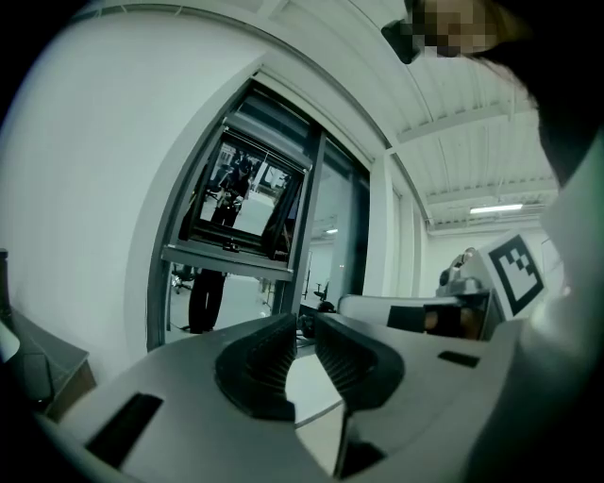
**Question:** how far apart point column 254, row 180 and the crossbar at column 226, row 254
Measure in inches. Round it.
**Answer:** Roughly 19 inches.

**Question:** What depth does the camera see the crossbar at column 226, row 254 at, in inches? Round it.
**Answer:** Looks like 27 inches.

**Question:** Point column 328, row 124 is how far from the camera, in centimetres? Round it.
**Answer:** 112 centimetres, roughly.

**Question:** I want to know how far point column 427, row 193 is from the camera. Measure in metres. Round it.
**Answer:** About 2.21 metres from the camera.

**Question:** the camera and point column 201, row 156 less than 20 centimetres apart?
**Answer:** no

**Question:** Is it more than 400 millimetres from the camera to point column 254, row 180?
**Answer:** yes

